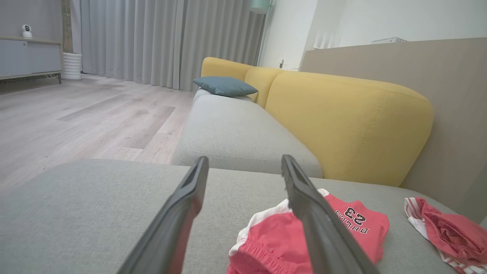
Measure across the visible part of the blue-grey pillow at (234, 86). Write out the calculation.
True span ≈ 53.7 cm
Endpoints: (198, 85), (254, 87)
Apparent span = √((254 − 198)² + (87 − 85)²) = 56 px
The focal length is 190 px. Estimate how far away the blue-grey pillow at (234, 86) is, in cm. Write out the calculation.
Depth = focal length × true span ÷ apparent span = 190 × 53.7 ÷ 56 = 182.2 cm
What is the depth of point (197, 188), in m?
0.084
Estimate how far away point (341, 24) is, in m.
1.671
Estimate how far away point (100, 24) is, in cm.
295.8
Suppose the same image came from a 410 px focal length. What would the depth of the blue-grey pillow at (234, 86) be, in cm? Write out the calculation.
Depth = focal length × true span ÷ apparent span = 410 × 53.7 ÷ 56 = 393.2 cm
